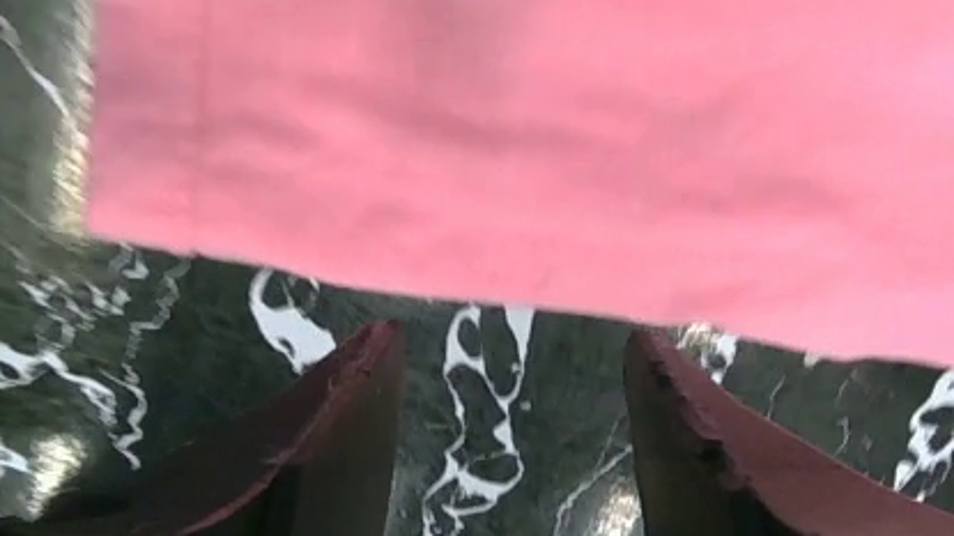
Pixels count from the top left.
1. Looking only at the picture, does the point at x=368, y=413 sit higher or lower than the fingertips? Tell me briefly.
In the picture, the point at x=368, y=413 appears lower than the fingertips.
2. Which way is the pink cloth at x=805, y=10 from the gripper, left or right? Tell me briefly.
The pink cloth at x=805, y=10 is positioned to the gripper's right.
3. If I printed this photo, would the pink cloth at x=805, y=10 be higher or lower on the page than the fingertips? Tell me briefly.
The pink cloth at x=805, y=10 is higher in the photo.
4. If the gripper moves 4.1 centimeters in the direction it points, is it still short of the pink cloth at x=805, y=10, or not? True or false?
true
